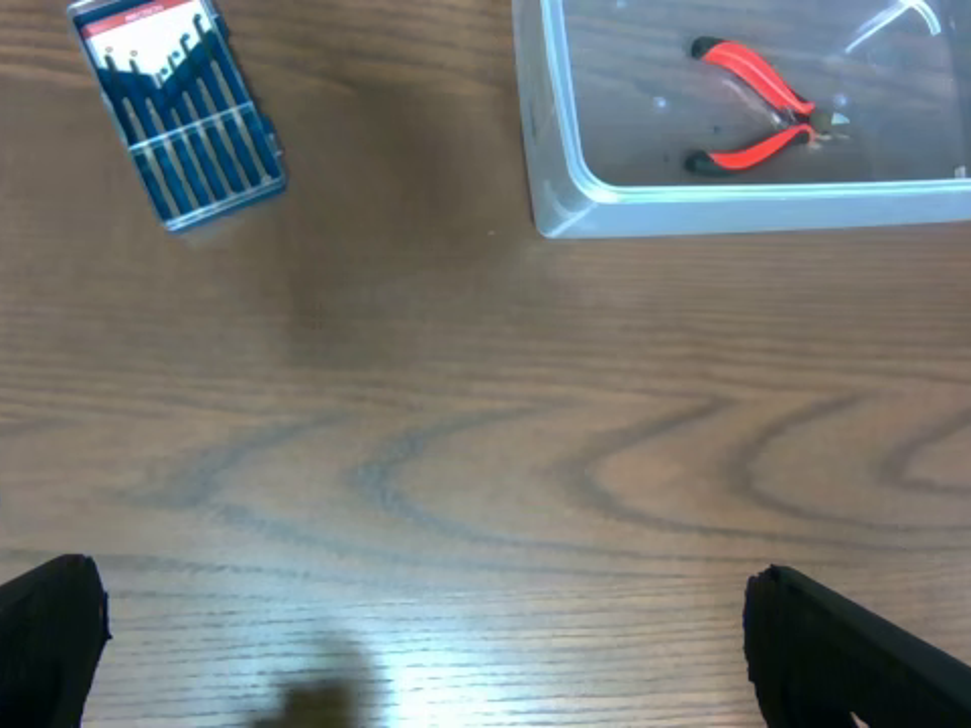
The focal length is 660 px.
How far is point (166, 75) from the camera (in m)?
0.352
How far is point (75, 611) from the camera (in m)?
0.089
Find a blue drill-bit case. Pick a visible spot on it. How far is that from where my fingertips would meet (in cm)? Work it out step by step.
Where the fingertips would meet: at (420, 597), depth ≈ 9.5 cm
Blue drill-bit case: at (201, 138), depth ≈ 34.5 cm
Forward = object depth − fingertip depth = 34.5 − 9.5 = 25.0 cm
Right of the fingertips ≈ -11.8 cm
Down from the fingertips ≈ -15.3 cm
Total distance = √(forward² + right² + down²) = √(25.0² + (-11.8)² + (-15.3)²) = 31.6 cm
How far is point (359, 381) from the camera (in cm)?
35.1
